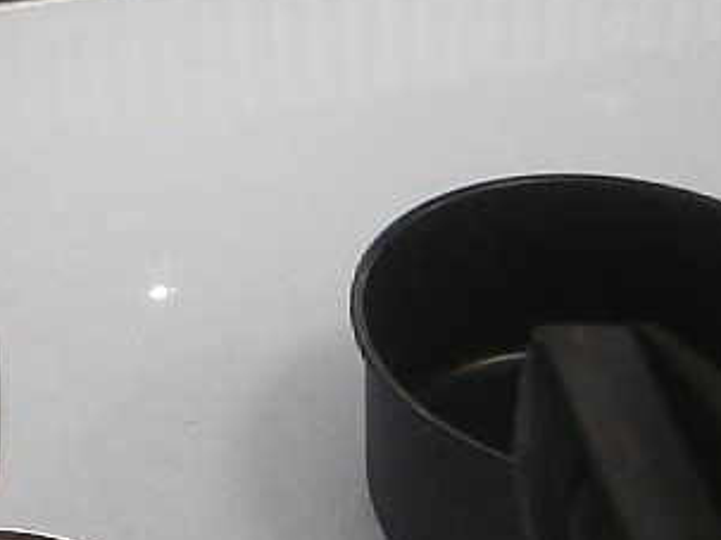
[request] What distance separates point (141,5) from point (136,341) in meters? Digits only.
[reply] 0.399
[request] What depth does the camera see point (136,341) at in meters? Digits only.
[reply] 0.523
[request] Distance of point (458,91) relative to point (700,462) in meters? Digits only.
[reply] 0.646
[request] So how far is point (258,184) from point (8,46) in meters? Digits only.
[reply] 0.264
[request] Would point (258,184) be farther from the viewpoint than point (141,5)?
[reply] Nope.
[request] What is the distance between the camera and point (350,86) in meters? Digits only.
[reply] 0.735
[request] Has point (458,91) got more than 0.4m of space between it and the camera?
[reply] Yep.
[request] Determine whether point (8,46) or point (700,462) is closer to the camera.
[reply] point (700,462)
